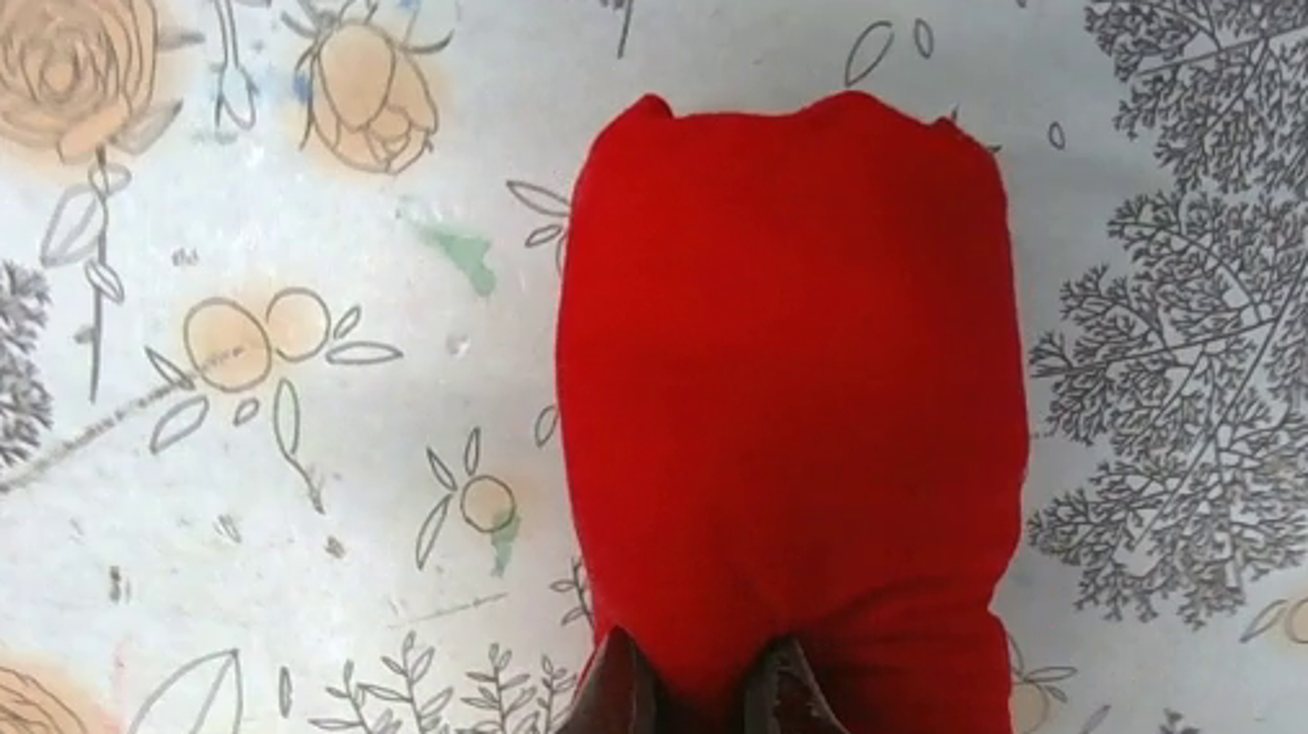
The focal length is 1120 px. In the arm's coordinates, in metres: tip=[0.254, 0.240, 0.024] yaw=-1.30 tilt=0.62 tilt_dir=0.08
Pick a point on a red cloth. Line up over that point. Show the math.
Red cloth: pixel (792, 368)
Spot straight below the gripper: (682, 592)
Error right in the image ≈ 0.008 m
Error up in the image ≈ 0.040 m
Image right, in the arm's axes = (cos(yaw), sin(yaw)) = (cos(-1.30), sin(-1.30)) = (0.267, -0.964)
Image up, in the arm's axes = (-sin(yaw), cos(yaw)) = (0.964, 0.267)
Move = error right · image right + error up · image up = 0.008 · (0.267, -0.964) + 0.040 · (0.964, 0.267) = (0.041, 0.003) m
New position = tip + move = (0.254, 0.240) + (0.041, 0.003) = (0.295, 0.243) m
Length of the move = √(0.041² + 0.003²) = 0.041 m
Lined up before moving (within 0.02 m)? 0.041 ≥ 0.02, so no
